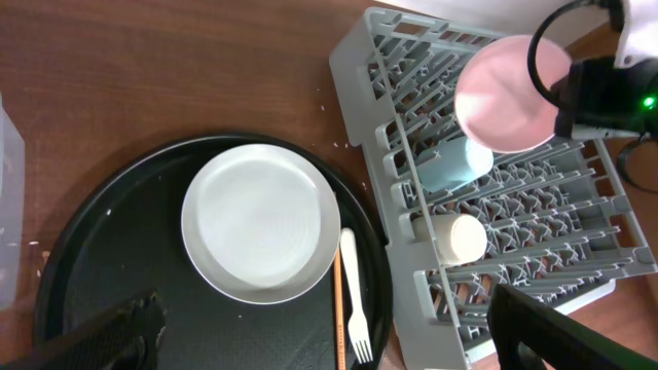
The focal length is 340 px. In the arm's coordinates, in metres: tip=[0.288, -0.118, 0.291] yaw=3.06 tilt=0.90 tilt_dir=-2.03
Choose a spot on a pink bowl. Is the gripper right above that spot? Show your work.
Pink bowl: pixel (506, 114)
Spot straight below the gripper: (207, 307)
Gap right in the picture ≈ 0.286 m
Gap up in the picture ≈ 0.214 m
Picture right, in the arm's axes = (cos(yaw), sin(yaw)) = (cos(3.06), sin(3.06)) = (-0.997, 0.082)
Picture up, in the arm's axes = (-sin(yaw), cos(yaw)) = (-0.082, -0.997)
Move = gap right × picture right + gap up × picture up = 0.286 × (-0.997, 0.082) + 0.214 × (-0.082, -0.997) = (-0.303, -0.190) m
New position = tip + move = (0.288, -0.118) + (-0.303, -0.190) = (-0.015, -0.308) m
Length of the move = √((-0.303)² + (-0.190)²) = 0.358 m
Lined up (within 0.02 m)? 0.358 ≥ 0.02, so no
